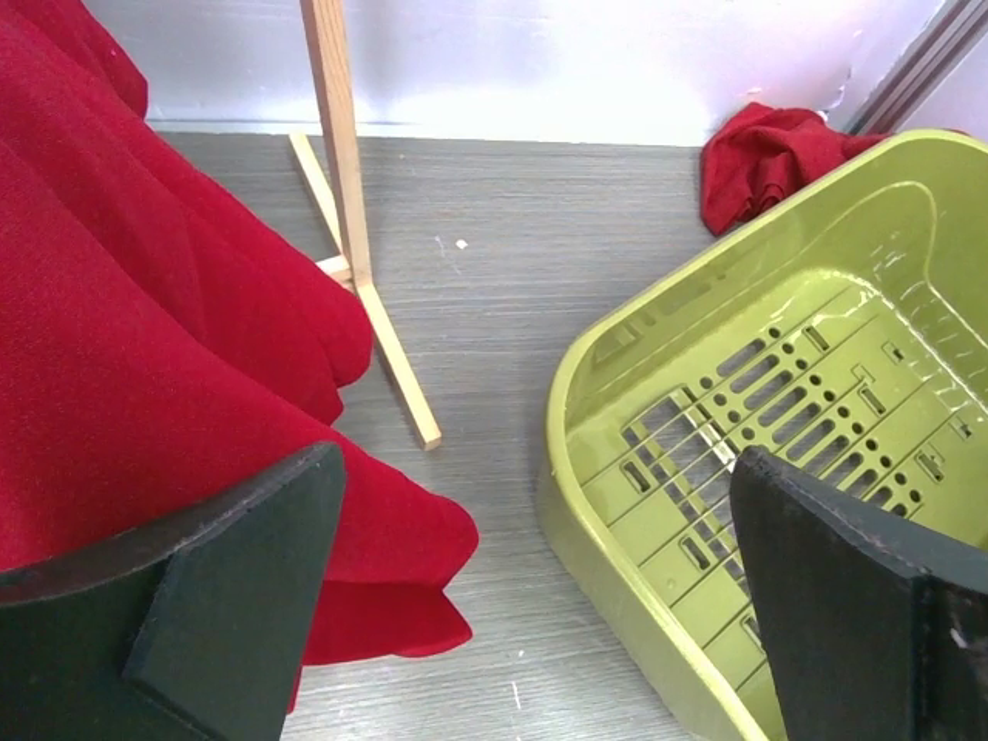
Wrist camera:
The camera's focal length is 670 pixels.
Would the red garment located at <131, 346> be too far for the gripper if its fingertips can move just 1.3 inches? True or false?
True.
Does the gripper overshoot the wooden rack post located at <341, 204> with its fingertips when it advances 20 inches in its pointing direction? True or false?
True.
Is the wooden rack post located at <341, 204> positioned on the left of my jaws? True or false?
True.
